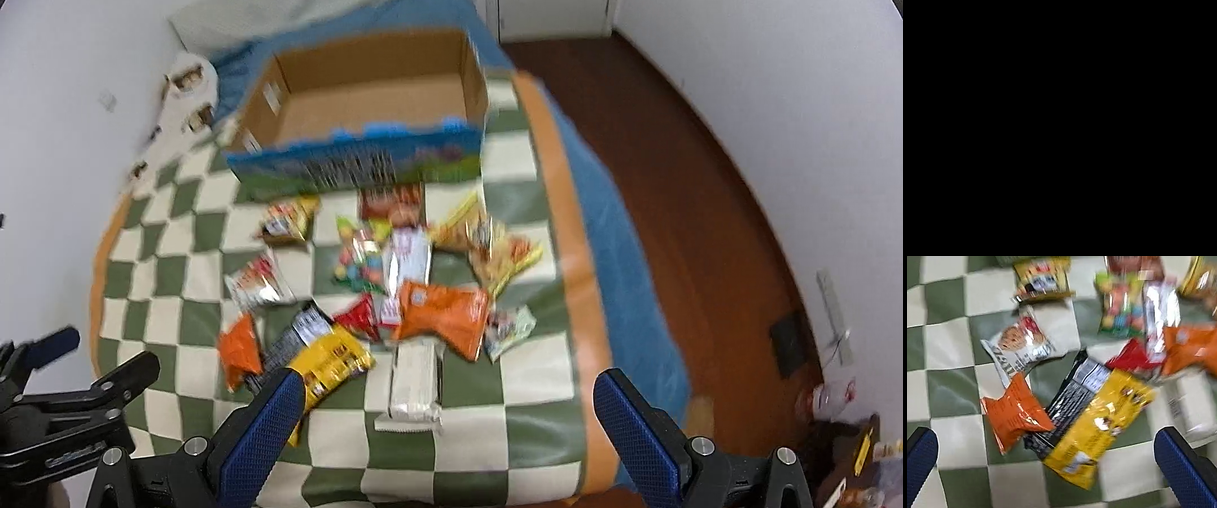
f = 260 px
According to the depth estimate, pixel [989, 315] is 33.3 cm from the camera.
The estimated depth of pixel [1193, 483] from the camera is 8.5 cm.
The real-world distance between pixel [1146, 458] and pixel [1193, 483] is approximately 23.9 cm.
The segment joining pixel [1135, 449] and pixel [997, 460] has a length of 17.4 cm.
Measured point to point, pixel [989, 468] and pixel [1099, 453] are 14.2 cm apart.
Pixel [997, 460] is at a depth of 32.5 cm.
